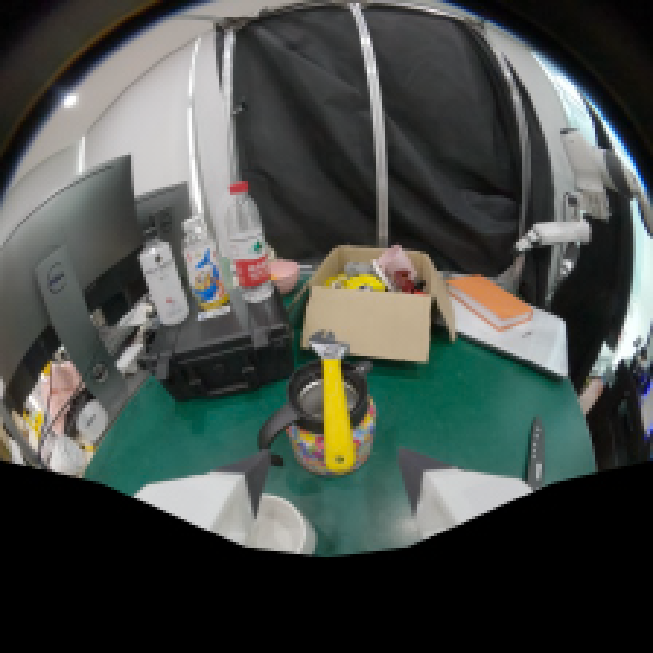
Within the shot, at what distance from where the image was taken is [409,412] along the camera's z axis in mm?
386

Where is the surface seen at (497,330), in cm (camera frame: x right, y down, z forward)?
(40.4, 0.6, 50.7)

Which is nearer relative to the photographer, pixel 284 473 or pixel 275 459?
pixel 275 459

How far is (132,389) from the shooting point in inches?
17.41

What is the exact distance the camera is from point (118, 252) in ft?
1.439

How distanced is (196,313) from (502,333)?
0.677m

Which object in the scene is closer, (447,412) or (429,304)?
(447,412)

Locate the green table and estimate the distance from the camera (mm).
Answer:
[467,424], 347 mm

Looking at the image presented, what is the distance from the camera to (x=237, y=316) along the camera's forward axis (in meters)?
0.438

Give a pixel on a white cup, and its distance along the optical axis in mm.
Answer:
[278,529], 239 mm

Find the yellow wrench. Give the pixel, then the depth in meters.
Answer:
(336, 406), 0.241 meters

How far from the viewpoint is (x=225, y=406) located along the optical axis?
42.0 centimetres

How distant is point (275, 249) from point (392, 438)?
782 millimetres

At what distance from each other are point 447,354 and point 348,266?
33.5 cm

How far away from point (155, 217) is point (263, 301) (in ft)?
1.636

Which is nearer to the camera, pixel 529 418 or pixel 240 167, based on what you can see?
pixel 529 418

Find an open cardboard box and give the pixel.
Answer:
(371, 310)

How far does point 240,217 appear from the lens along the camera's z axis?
378 mm

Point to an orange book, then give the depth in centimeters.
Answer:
(488, 301), 56.7 centimeters

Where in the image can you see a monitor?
(65,278)

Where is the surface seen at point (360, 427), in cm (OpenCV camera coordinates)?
(3.7, 10.9, 26.5)

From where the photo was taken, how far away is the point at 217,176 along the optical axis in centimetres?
125.4

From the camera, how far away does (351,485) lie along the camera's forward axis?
0.294 meters
